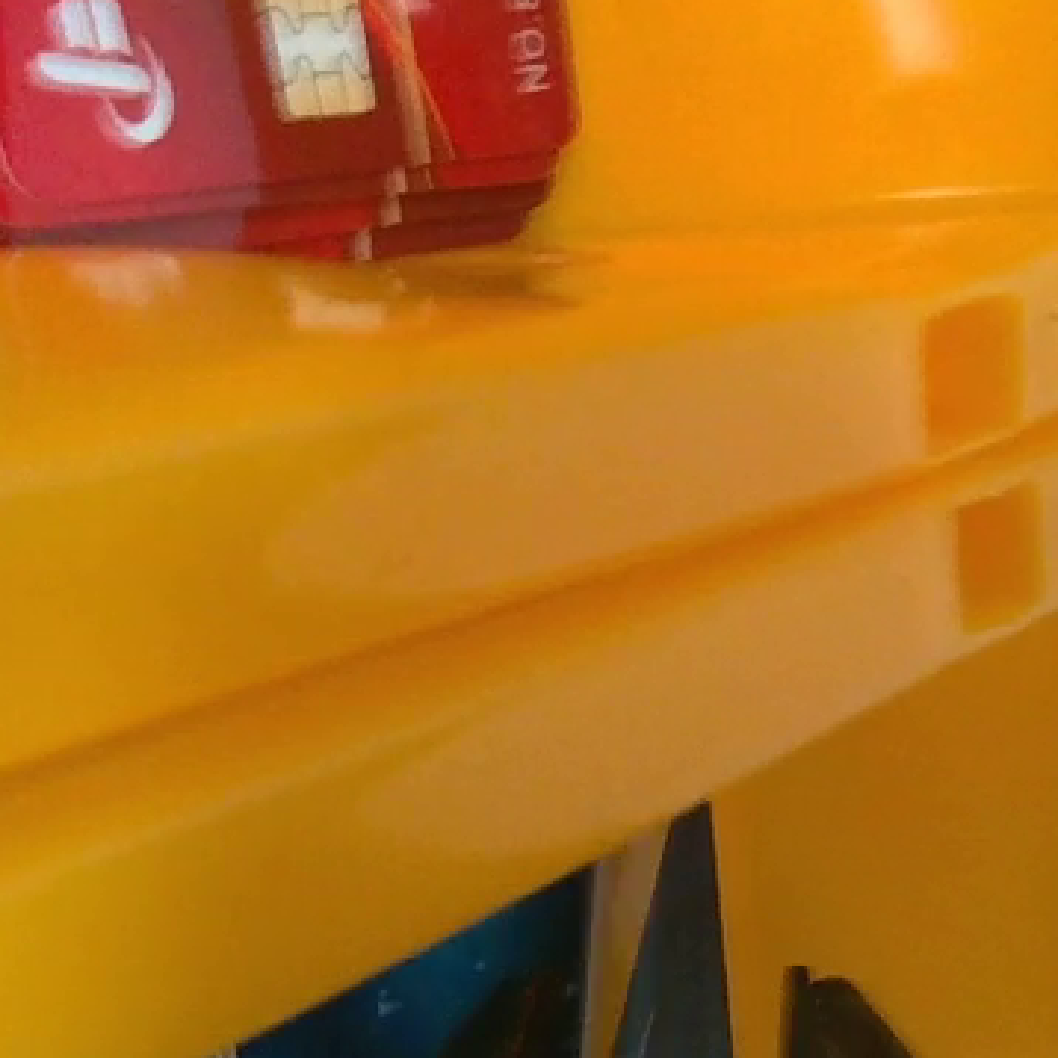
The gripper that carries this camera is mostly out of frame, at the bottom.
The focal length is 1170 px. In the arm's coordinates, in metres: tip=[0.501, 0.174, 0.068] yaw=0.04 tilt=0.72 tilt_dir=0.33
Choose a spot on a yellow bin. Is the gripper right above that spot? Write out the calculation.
Yellow bin: pixel (217, 619)
Where the gripper would land: (544, 946)
Gap right in the picture ≈ -0.042 m
Gap up in the picture ≈ 0.049 m
Picture right, in the arm's axes = (cos(yaw), sin(yaw)) = (cos(0.04), sin(0.04)) = (0.999, 0.040)
Picture up, in the arm's axes = (-sin(yaw), cos(yaw)) = (-0.040, 0.999)
Move = gap right · picture right + gap up · picture up = -0.042 · (0.999, 0.040) + 0.049 · (-0.040, 0.999) = (-0.044, 0.047) m
Goal = tip + move = (0.501, 0.174) + (-0.044, 0.047) = (0.457, 0.221) m
Length of the move = √((-0.044)² + 0.047²) = 0.064 m
Lined up (within 0.02 m)? 0.064 ≥ 0.02, so no
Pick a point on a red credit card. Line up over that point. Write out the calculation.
Red credit card: pixel (205, 72)
Where the gripper would land: (544, 946)
Gap right in the picture ≈ -0.018 m
Gap up in the picture ≈ 0.077 m
Picture right, in the arm's axes = (cos(yaw), sin(yaw)) = (cos(0.04), sin(0.04)) = (0.999, 0.040)
Picture up, in the arm's axes = (-sin(yaw), cos(yaw)) = (-0.040, 0.999)
Move = gap right · picture right + gap up · picture up = -0.018 · (0.999, 0.040) + 0.077 · (-0.040, 0.999) = (-0.021, 0.076) m
Goal = tip + move = (0.501, 0.174) + (-0.021, 0.076) = (0.480, 0.250) m
Length of the move = √((-0.021)² + 0.076²) = 0.079 m
Lined up before moving (within 0.02 m)? 0.079 ≥ 0.02, so no
